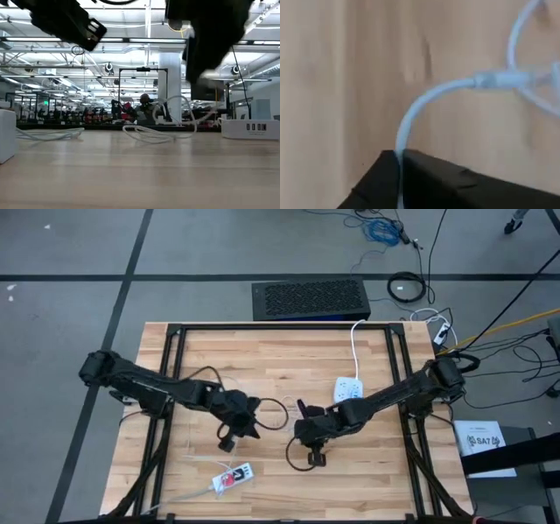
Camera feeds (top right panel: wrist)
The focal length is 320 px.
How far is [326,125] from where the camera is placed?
0.591ft

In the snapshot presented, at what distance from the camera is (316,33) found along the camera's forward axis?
0.188m

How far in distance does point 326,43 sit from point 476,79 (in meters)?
0.091

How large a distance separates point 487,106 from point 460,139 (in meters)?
0.024

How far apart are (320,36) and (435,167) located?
5.24 inches

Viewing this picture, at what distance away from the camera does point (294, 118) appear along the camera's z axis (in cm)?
18.0

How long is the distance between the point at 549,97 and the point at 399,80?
0.081 meters

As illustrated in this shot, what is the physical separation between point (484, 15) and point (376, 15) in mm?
62

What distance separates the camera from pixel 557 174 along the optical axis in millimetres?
180

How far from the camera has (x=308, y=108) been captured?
0.181 m

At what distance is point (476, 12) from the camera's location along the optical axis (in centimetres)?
19.1

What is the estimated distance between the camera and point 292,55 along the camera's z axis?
18.6 cm

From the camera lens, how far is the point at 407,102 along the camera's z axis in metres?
0.183

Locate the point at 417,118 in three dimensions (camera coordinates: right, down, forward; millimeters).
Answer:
(-2, 8, 182)

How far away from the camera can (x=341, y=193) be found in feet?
0.575

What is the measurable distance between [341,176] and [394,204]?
0.117 m

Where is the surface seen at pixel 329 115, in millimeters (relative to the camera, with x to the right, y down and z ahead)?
(-54, 6, 181)

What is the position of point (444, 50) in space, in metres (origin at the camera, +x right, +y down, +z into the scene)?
(0.013, -0.031, 0.188)
